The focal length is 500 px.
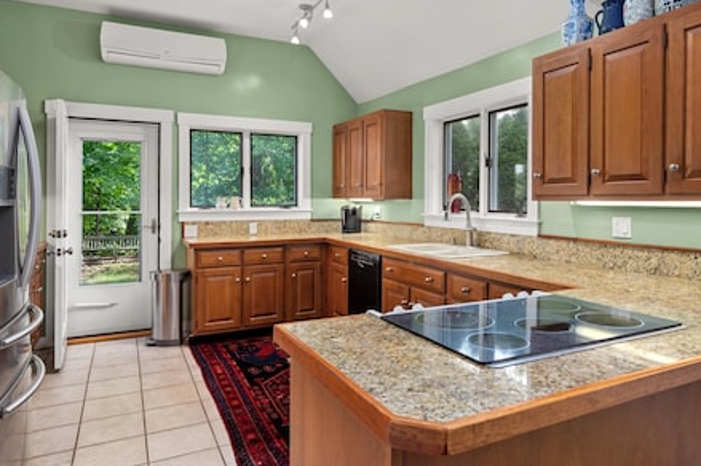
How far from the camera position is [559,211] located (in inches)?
123

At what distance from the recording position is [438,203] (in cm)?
450

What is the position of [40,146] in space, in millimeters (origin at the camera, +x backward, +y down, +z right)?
(-4427, -753, -2654)

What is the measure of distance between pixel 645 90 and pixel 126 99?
4370 mm

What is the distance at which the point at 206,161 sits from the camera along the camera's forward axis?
5.21m

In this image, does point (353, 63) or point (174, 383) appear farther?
point (353, 63)

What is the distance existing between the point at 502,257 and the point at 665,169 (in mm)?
1368

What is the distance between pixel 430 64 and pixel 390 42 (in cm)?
43

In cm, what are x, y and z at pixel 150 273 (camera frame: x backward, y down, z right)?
(-483, 38, -187)

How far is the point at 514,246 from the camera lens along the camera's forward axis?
3517 mm

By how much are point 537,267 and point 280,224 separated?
3199 millimetres

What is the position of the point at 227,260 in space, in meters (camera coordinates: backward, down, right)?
(-4.60, 0.25, -1.10)

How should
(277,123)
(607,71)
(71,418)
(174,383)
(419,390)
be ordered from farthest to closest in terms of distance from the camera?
(277,123)
(174,383)
(71,418)
(607,71)
(419,390)

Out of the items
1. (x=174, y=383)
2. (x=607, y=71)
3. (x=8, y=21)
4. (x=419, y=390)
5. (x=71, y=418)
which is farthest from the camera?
(x=8, y=21)

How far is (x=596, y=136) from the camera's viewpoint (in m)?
2.38

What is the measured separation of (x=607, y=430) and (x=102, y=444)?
2.55 meters

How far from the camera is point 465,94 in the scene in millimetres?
4000

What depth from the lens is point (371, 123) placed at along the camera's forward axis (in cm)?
486

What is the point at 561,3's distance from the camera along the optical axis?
9.51 ft

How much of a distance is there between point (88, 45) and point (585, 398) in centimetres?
504

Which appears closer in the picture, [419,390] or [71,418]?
[419,390]

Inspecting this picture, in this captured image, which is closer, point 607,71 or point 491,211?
point 607,71

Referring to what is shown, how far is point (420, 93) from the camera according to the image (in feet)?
15.1
